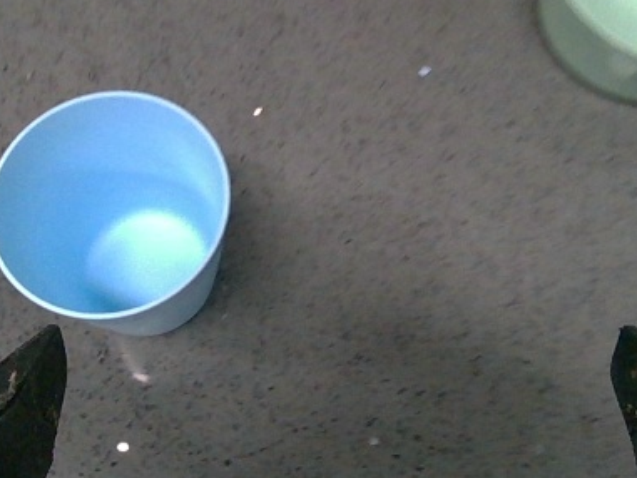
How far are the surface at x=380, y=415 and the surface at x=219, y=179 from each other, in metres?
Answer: Estimated: 0.118 m.
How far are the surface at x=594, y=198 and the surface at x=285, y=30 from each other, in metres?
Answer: Estimated: 0.166 m.
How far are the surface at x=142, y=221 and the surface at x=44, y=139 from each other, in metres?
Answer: Estimated: 0.070 m.
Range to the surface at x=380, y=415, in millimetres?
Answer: 266 mm from the camera.
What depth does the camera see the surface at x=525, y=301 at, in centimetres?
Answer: I'd estimate 28.8 cm.
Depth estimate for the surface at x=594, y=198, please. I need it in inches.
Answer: Roughly 12.1 in from the viewpoint.
